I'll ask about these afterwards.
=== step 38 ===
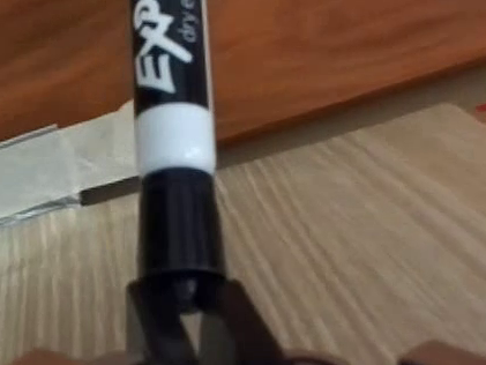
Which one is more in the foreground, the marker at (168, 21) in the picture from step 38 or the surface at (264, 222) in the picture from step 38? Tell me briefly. Should be the marker at (168, 21) in the picture from step 38.
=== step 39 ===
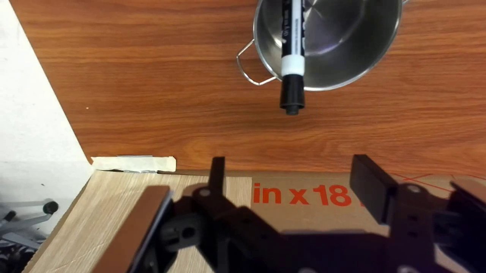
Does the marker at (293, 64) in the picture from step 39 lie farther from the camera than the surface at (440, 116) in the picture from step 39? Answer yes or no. No
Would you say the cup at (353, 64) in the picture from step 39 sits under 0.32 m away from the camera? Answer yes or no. Yes
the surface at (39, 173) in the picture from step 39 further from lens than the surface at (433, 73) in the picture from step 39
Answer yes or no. Yes
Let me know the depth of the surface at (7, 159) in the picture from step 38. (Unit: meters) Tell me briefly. It's 0.274 m away.
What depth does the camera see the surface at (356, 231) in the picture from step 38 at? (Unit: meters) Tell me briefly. Estimated at 0.249 m.
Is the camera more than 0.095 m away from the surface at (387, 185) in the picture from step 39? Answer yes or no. Yes
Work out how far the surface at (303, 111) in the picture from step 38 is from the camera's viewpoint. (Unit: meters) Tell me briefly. 0.295 m, roughly.
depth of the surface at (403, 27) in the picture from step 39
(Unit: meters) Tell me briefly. Approximately 0.238 m.
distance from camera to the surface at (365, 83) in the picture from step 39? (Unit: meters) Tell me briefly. 0.271 m, roughly.
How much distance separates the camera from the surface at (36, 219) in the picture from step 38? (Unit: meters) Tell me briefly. It's 0.281 m away.
